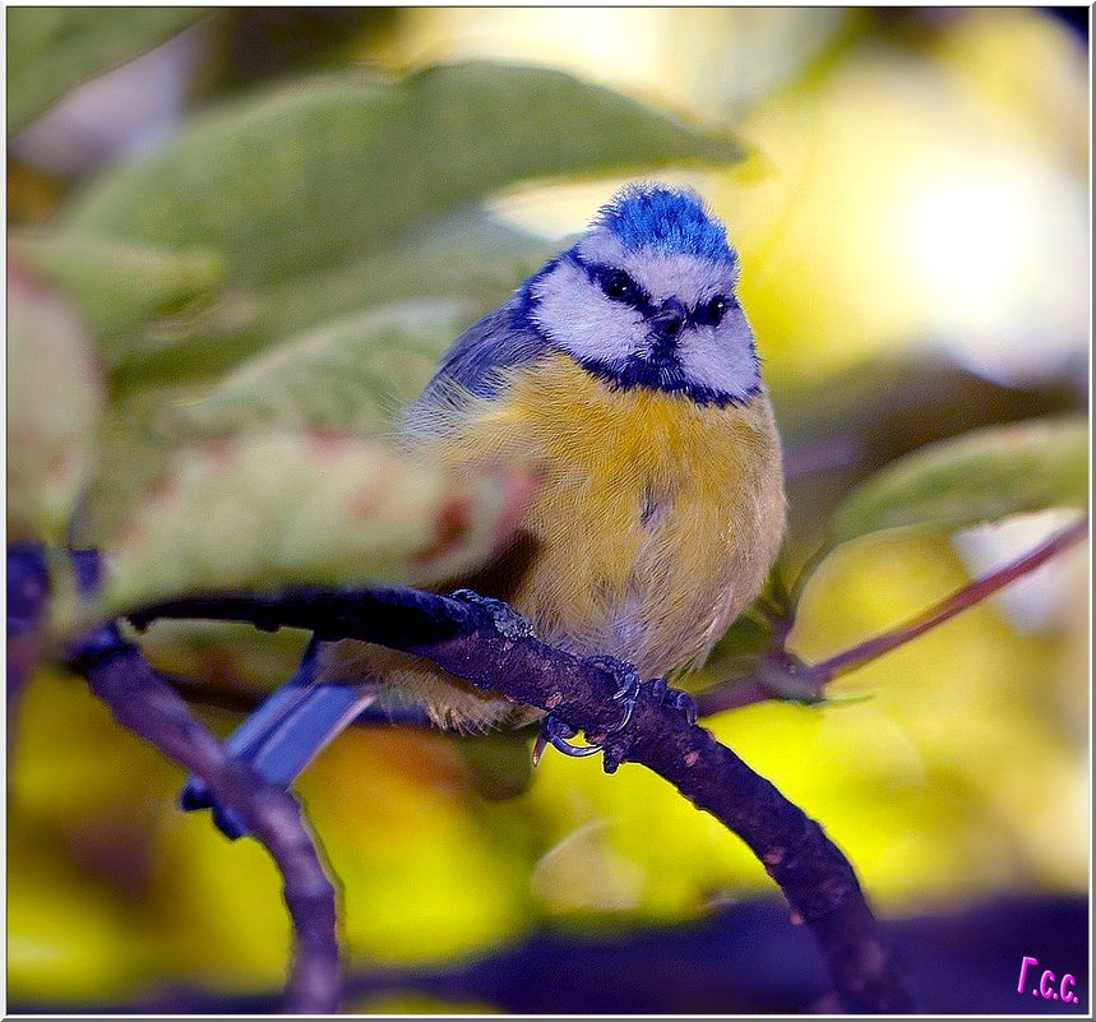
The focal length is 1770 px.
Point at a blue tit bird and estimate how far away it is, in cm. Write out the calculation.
Pixel: (606, 465)
Edges: (239, 832), (734, 250)
Span in pixels = √((734 - 239)² + (832 - 250)²) = 764 px
Actual span ≈ 11.7 cm
Distance from the camera = focal length · actual span / span in pixels = 1770 · 11.7 / 764 = 27.1 cm
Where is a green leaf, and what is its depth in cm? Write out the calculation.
Pixel: (373, 161)
Edges: (72, 212), (730, 140)
Span in pixels = √((730 - 72)² + (212 - 140)²) = 662 px
Actual span ≈ 9.0 cm
Distance from the camera = focal length · actual span / span in pixels = 1770 · 9.0 / 662 = 24.1 cm
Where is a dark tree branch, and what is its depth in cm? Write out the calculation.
Pixel: (599, 716)
Edges: (152, 607), (905, 997)
Span in pixels = √((905 - 152)² + (997 - 607)²) = 848 px
Actual span ≈ 11.7 cm
Distance from the camera = focal length · actual span / span in pixels = 1770 · 11.7 / 848 = 24.4 cm
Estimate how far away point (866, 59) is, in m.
0.311
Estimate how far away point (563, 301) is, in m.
0.286
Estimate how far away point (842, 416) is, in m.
0.287
